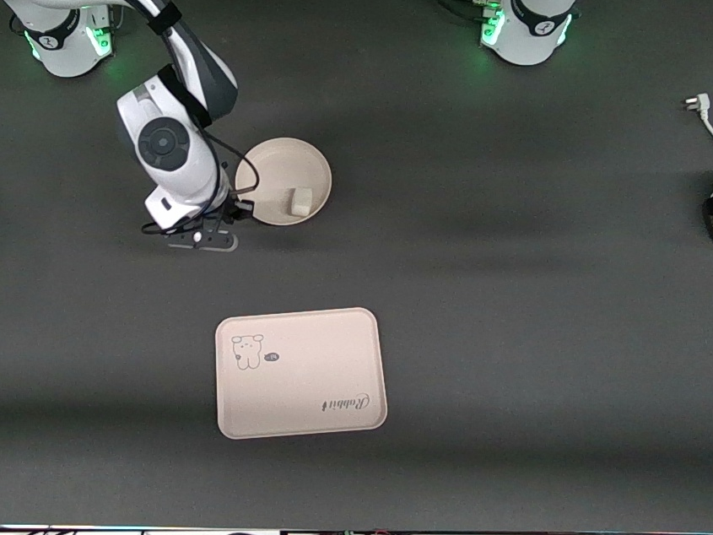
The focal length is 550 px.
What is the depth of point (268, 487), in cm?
95.1
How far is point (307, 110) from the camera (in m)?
1.203
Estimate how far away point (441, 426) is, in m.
0.973
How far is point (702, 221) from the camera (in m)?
1.080
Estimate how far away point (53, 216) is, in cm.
114.7
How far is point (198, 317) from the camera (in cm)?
106.1
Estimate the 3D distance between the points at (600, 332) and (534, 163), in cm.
35.6
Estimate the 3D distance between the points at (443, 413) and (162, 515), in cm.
52.0
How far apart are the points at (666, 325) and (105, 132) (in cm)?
118.3
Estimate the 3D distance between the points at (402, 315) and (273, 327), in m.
0.245
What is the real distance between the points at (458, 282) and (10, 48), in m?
1.148
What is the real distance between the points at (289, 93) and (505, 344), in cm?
68.0
